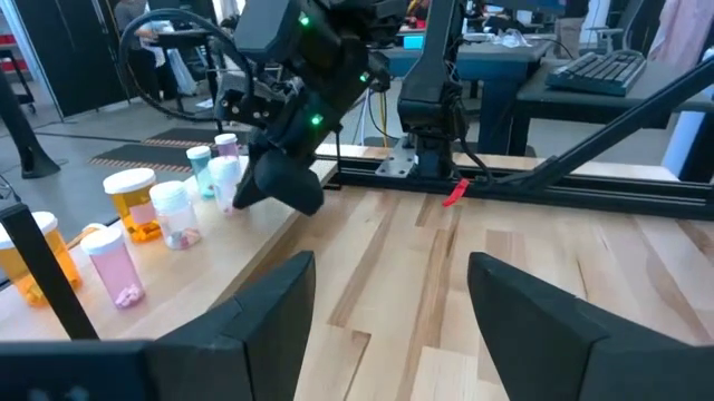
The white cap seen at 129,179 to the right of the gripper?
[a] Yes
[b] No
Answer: b
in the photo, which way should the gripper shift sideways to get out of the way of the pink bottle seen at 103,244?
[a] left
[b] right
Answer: b
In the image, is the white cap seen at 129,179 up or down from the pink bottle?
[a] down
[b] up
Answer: b
